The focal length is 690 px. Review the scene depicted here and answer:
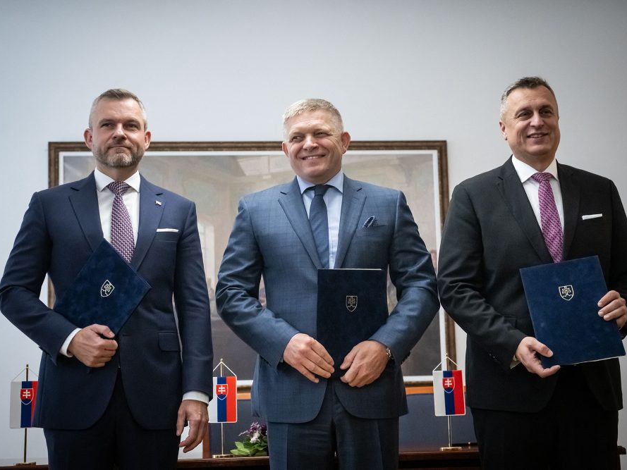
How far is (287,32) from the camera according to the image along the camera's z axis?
4.73m

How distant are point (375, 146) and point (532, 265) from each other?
2502 mm

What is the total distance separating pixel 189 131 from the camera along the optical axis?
181 inches

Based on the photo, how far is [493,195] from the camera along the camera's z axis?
2346 mm

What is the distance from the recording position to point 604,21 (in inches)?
192

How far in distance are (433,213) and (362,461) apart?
2.79m

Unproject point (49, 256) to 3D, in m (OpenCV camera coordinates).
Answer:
(-0.84, 0.07, 2.20)

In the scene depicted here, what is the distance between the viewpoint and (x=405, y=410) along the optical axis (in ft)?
7.09

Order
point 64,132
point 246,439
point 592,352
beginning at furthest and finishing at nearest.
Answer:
1. point 64,132
2. point 246,439
3. point 592,352

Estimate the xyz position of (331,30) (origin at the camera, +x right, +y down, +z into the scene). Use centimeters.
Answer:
(13, -140, 475)

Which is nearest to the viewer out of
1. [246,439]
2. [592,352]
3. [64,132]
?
[592,352]

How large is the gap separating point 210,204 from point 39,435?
1789mm

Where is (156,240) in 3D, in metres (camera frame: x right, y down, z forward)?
(-0.50, 0.02, 2.22)

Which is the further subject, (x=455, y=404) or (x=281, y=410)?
(x=455, y=404)

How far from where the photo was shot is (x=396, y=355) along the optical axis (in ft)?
6.82

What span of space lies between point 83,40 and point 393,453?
3.66m

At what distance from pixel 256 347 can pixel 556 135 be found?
124 centimetres

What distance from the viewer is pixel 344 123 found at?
183 inches

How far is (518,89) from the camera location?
2.43m

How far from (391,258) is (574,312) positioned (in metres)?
0.59

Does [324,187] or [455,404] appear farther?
[455,404]

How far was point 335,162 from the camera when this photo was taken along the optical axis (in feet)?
7.71

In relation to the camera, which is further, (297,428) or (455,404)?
(455,404)
